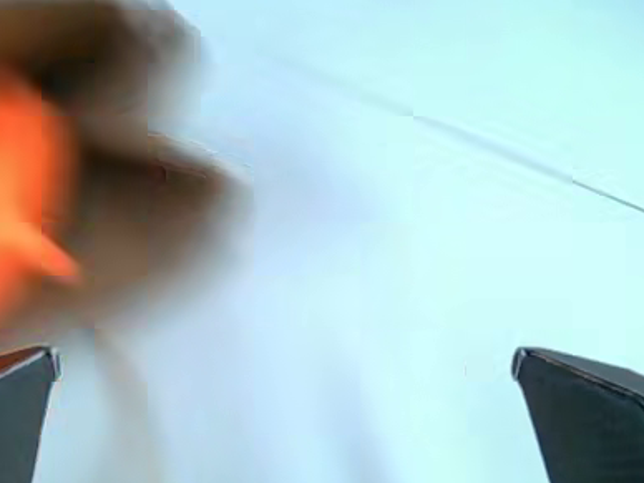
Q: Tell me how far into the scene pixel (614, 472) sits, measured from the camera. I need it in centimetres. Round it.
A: 8 centimetres
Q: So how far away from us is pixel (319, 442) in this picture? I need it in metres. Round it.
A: 0.21 metres
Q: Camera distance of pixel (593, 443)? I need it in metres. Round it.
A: 0.08 metres
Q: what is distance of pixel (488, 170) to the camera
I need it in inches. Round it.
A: 12 inches
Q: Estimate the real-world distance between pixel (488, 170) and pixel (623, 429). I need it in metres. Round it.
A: 0.23 metres
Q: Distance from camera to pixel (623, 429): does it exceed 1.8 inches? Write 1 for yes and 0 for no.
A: 1
